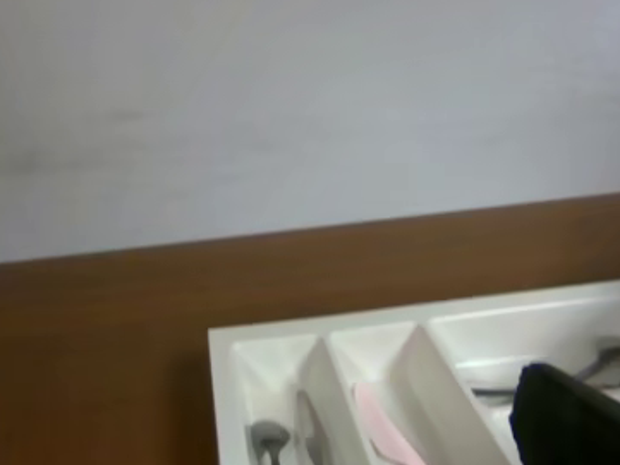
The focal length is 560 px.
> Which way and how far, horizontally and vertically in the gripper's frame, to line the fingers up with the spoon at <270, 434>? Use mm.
12 millimetres to the right, then 263 millimetres down
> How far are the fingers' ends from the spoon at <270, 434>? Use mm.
343 millimetres
